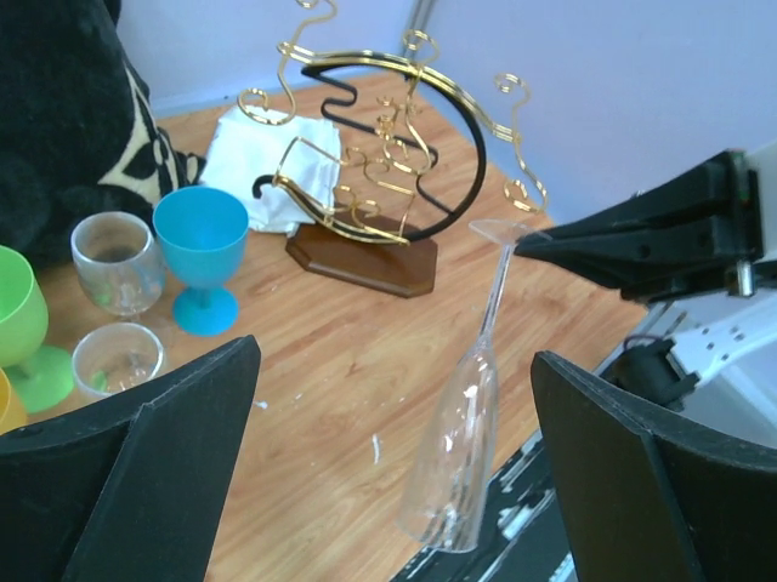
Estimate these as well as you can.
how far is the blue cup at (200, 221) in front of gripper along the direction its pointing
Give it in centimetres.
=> Approximately 28.5 centimetres.
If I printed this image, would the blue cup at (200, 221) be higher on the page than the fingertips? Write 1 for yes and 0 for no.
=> 1.
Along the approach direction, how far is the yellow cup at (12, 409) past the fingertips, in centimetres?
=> Approximately 5.8 centimetres.
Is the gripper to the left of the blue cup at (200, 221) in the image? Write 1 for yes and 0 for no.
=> 0
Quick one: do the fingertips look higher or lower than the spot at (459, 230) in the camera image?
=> Lower.
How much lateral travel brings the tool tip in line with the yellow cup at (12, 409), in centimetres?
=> 26.2 centimetres left.
